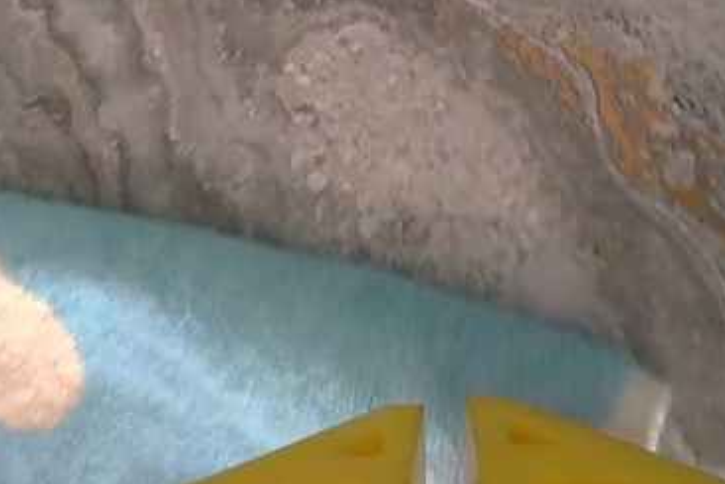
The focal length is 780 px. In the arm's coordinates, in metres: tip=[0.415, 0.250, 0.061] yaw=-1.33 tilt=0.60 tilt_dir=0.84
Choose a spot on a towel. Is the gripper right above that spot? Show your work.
Towel: at (199, 342)
Going straight down, the gripper lands at: (522, 366)
Gap right in the image ≈ -0.060 m
Gap up in the image ≈ 0.001 m
Image right, in the arm's axes = (cos(yaw), sin(yaw)) = (cos(-1.33), sin(-1.33)) = (0.238, -0.971)
Image up, in the arm's axes = (-sin(yaw), cos(yaw)) = (0.971, 0.238)
Move = gap right × image right + gap up × image up = -0.060 × (0.238, -0.971) + 0.001 × (0.971, 0.238) = (-0.013, 0.058) m
New position = tip + move = (0.415, 0.250) + (-0.013, 0.058) = (0.402, 0.308) m
Distance to move = √((-0.013)² + 0.058²) = 0.059 m
Lined up (within 0.02 m)? 0.059 ≥ 0.02, so no
